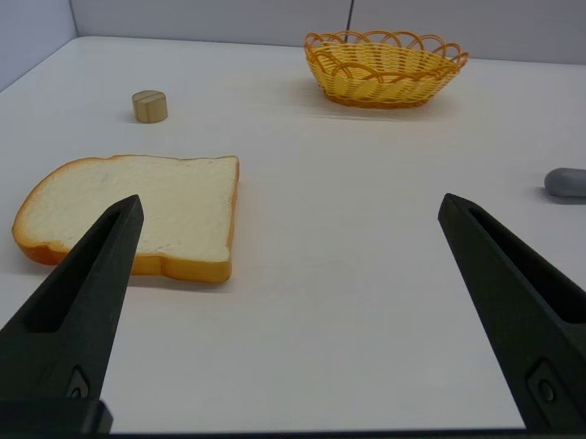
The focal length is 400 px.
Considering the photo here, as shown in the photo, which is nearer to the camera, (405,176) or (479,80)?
(405,176)

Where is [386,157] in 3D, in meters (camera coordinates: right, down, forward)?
(0.083, -0.056, 0.361)

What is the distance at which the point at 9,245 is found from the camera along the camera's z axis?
237 mm

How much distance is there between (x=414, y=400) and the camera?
0.616 ft

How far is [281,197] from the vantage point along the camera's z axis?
11.87 inches

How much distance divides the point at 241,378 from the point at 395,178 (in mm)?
215

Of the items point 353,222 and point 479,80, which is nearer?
point 353,222

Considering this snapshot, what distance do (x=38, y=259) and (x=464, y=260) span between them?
22.8cm

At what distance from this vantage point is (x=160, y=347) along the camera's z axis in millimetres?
195

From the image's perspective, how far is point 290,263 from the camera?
0.249 meters

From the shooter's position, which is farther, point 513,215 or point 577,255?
point 513,215

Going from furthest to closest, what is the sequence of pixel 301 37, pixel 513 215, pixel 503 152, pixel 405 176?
pixel 301 37 > pixel 503 152 > pixel 405 176 > pixel 513 215

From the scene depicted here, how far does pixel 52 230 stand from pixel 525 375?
0.237 m

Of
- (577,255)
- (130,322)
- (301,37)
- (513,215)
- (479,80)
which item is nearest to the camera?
(130,322)

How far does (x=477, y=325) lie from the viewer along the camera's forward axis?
0.739 feet

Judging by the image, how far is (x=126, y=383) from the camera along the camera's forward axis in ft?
0.585

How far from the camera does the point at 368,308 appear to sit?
228mm

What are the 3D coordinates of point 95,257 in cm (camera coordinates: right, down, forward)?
(-4.7, 0.9, 9.1)

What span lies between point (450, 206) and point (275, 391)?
12.1 cm

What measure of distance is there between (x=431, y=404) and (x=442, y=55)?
420mm

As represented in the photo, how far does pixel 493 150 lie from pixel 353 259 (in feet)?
0.725

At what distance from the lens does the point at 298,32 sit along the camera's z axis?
1.902ft

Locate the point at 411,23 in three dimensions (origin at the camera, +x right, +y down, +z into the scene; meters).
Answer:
(0.171, -0.285, 0.584)
